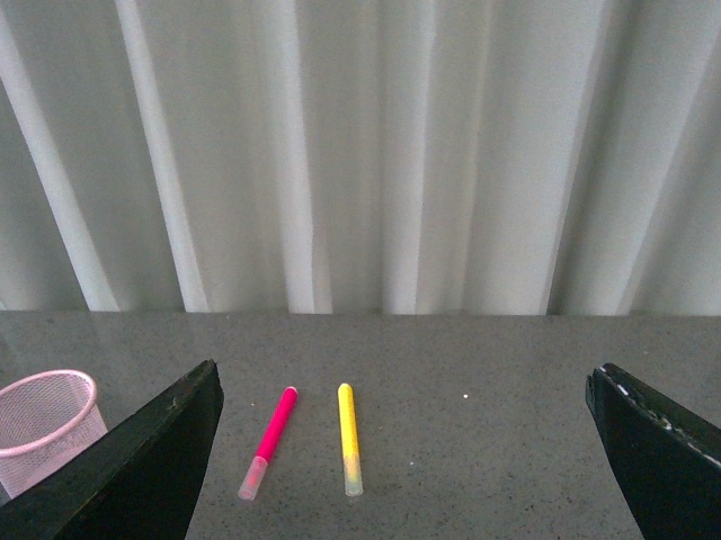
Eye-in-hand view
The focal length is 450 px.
is pixel (291, 74) further away than 0.25 m from cam Answer: yes
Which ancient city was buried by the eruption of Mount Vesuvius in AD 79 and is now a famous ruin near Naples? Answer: Pompeii
Could you estimate how far the point at (46, 423) is from the camera? No need to be exact. Answer: 0.40 m
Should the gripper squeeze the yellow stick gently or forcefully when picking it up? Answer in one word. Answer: Gently
If you measured straight from the pink pen at (268, 441) to the point at (46, 423) with a ruler, what would you get? No need to be exact. Answer: 0.20 m
How far does pixel (362, 234) lie from the point of view of this shot? No need to be exact. Answer: 0.63 m
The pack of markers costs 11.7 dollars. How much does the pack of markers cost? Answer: The pack of markers costs 11.7 dollars.
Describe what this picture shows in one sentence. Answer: Two dark gripper fingers reach over a dark grey surface holding a pink stick, a yellow stick and a pale pink basket, with a light grey curtain behind.
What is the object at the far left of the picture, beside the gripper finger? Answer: A pale pink mesh basket
